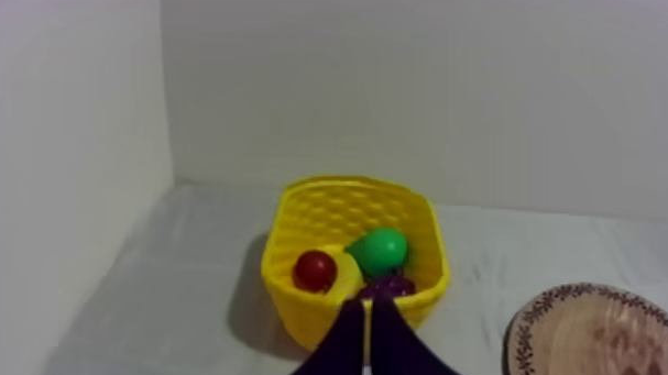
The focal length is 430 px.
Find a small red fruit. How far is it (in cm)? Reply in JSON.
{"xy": [315, 271], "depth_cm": 47.6}
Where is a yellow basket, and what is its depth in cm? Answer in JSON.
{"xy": [332, 207], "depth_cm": 56.6}
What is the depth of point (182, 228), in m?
0.606
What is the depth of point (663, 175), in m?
0.675
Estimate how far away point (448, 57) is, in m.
0.610
